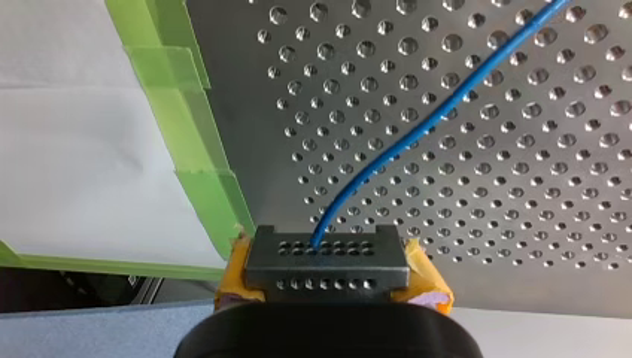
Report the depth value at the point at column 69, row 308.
799 millimetres
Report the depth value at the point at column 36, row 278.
747 millimetres
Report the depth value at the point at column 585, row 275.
318 millimetres
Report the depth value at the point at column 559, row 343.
395 millimetres
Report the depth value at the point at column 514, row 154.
253 millimetres
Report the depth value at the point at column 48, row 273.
764 millimetres
